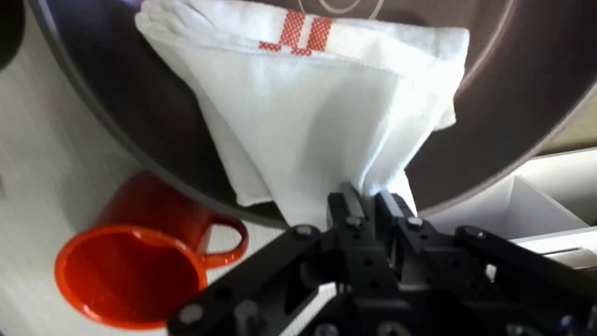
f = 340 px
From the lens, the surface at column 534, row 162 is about 50.7 in away.
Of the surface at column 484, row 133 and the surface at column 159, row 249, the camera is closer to the surface at column 484, row 133.
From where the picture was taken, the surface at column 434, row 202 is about 7.5 in away.
